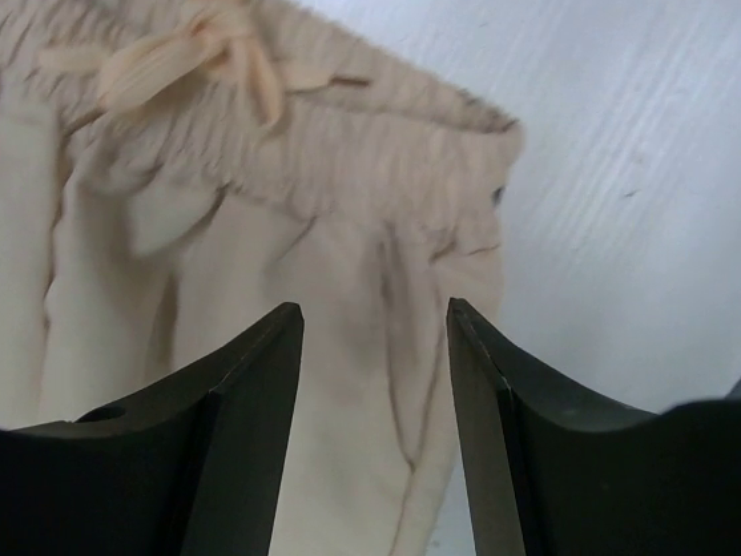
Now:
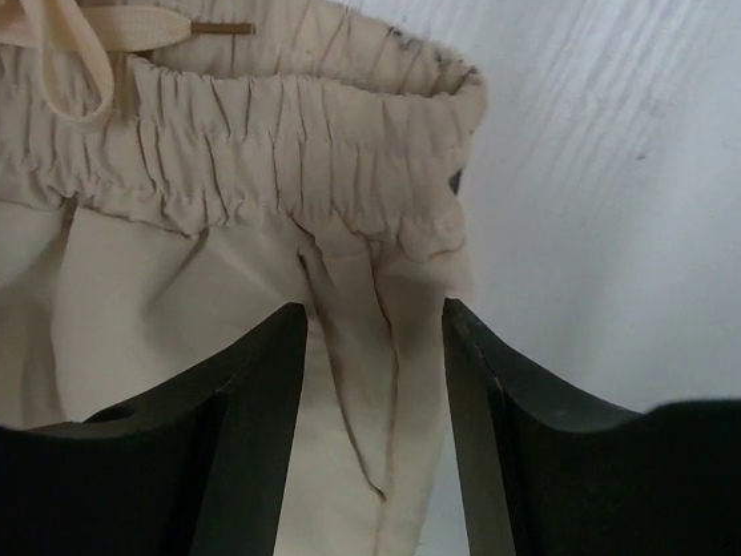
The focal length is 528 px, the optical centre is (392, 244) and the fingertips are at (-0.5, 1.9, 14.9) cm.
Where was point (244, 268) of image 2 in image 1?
[336, 250]
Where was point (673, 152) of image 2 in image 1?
[653, 192]
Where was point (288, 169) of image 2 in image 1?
[381, 177]
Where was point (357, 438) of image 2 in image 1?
[399, 409]
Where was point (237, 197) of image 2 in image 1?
[342, 195]
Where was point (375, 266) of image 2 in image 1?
[433, 256]
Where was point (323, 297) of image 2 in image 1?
[390, 278]
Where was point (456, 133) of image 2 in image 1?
[500, 161]
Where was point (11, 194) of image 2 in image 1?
[186, 180]
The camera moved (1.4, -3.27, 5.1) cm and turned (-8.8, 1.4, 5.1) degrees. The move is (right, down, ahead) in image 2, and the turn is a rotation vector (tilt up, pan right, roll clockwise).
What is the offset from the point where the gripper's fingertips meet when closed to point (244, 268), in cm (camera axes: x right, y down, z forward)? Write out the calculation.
Same point in image 1: (336, 250)
Lens distortion: small
Without the rotation = (336, 250) rotated by (8.8, -1.4, -5.1) degrees = (319, 174)
Disparity in y = 174 - 268 = -94 px
Pixels from centre = 174 - 244 = -70 px
Depth = (focal length · move down - pixels from centre · move ahead) / disparity = (528 · (-3.27) - (-70) · 5.1) / (-94) = (-1726.56 - (-357)) / (-94) = -1369.56 / (-94) = 14.6 cm
Right of the camera = (x - centre x) · depth / focal length = (244 - 392) · 14.6 / 528 = -4.1 cm
Down from the camera = (y - centre y) · depth / focal length = (268 - 244) · 14.6 / 528 = 0.7 cm
From the fingertips = (right, down, depth) - fingertips = (-4.1, 0.7, 14.6) - (-0.5, 1.9, 14.9) = (-3.6, -1.2, -0.3) cm
Between the fingers? maybe
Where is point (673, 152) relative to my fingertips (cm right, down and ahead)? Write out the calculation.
Same point in image 1: (653, 192)
Lens distortion: small
Without the rotation = (653, 192) rotated by (8.8, -1.4, -5.1) degrees = (635, 86)
Disparity in y = 86 - 152 = -66 px
Pixels from centre = 86 - 244 = -158 px
Depth = (focal length · move down - pixels from centre · move ahead) / disparity = (528 · (-3.27) - (-158) · 5.1) / (-66) = (-1726.56 - (-805.8)) / (-66) = -920.76 / (-66) = 14.0 cm
Right of the camera = (x - centre x) · depth / focal length = (673 - 392) · 14.0 / 528 = 7.5 cm
Down from the camera = (y - centre y) · depth / focal length = (152 - 244) · 14.0 / 528 = -2.4 cm
From the fingertips = (right, down, depth) - fingertips = (7.5, -2.4, 14.0) - (-0.5, 1.9, 14.9) = (8.0, -4.3, -0.9) cm
Between the fingers? no
